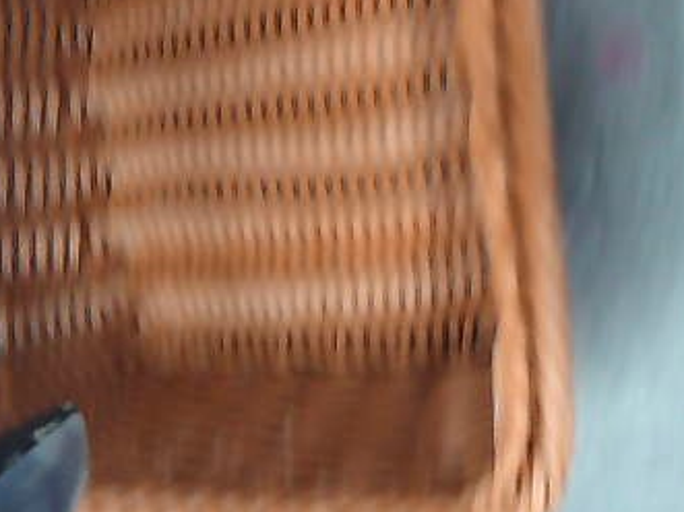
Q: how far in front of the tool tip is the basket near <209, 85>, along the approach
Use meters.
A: About 0.165 meters.
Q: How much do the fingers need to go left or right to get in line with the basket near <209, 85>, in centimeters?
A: Left by 6.5 centimeters.
